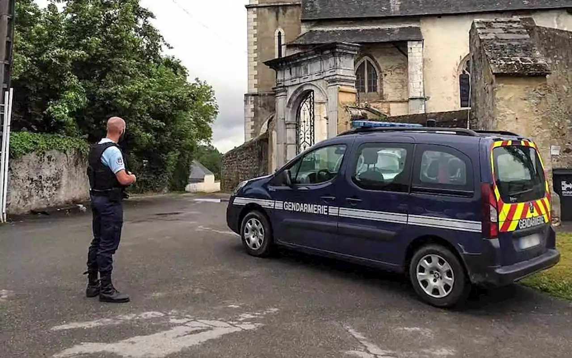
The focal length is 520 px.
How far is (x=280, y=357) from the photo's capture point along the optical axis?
3.91 meters

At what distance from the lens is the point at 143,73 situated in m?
18.7

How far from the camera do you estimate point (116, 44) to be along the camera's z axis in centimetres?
1641

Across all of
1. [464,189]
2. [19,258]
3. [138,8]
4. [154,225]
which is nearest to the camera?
[464,189]

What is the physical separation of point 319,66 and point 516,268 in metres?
9.38

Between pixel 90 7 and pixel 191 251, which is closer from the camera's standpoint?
pixel 191 251

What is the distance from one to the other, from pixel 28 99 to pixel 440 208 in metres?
13.8

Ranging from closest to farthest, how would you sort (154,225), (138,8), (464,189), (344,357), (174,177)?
(344,357) < (464,189) < (154,225) < (138,8) < (174,177)

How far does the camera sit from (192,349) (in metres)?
4.04

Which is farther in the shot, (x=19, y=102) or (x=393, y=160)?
(x=19, y=102)

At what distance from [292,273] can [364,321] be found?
189 cm

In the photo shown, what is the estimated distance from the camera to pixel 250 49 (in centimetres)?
3075

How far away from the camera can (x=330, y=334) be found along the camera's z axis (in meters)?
4.40

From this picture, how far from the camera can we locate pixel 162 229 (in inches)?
421

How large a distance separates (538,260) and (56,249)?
7.03 metres

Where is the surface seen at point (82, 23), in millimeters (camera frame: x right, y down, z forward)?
(-6422, -4874, 16219)

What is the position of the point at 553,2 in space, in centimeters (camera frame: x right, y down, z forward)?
(1321, -869, 2541)

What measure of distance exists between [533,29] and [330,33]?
16818 millimetres

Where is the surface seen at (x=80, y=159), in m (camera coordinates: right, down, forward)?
(-6.60, -0.64, 16.56)

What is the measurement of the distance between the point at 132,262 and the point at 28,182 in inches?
328

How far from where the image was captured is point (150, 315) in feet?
15.9

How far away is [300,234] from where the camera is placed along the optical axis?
677cm

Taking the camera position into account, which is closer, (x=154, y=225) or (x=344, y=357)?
(x=344, y=357)
